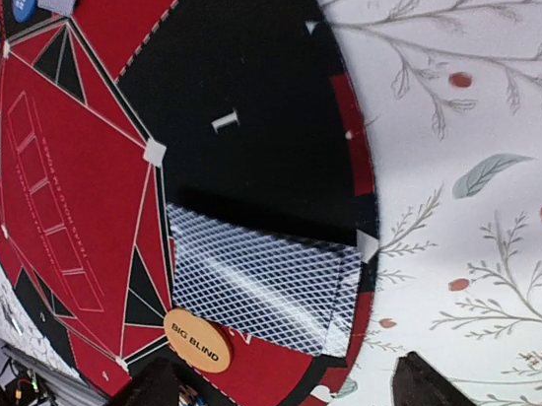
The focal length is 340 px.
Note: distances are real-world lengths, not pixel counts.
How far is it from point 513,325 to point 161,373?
0.136 m

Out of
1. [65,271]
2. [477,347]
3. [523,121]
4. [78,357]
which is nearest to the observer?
[523,121]

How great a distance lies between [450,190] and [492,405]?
119 mm

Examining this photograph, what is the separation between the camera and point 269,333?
152mm

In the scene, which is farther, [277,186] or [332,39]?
[277,186]

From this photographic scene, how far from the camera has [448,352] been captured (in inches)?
4.95

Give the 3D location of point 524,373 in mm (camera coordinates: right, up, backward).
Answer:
(118, -81, -112)

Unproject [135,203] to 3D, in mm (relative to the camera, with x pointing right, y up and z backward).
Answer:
(-75, 0, -175)

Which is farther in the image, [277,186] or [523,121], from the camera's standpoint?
[277,186]

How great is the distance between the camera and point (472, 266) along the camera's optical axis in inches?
4.40

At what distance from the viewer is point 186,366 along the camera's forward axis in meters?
0.207

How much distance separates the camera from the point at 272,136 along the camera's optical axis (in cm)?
12.9

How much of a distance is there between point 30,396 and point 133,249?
58.5 cm

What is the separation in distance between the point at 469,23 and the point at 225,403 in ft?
0.823

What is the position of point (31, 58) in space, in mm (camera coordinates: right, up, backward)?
(-178, 105, -188)

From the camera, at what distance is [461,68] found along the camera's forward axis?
0.307 feet

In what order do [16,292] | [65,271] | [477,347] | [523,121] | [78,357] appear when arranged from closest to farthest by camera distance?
[523,121]
[477,347]
[65,271]
[78,357]
[16,292]

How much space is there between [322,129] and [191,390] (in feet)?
0.664

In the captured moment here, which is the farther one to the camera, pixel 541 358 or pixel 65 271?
pixel 65 271

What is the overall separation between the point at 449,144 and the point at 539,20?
5.7 cm

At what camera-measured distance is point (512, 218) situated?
0.100 metres

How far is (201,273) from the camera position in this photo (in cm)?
15.6

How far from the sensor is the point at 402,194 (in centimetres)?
11.6
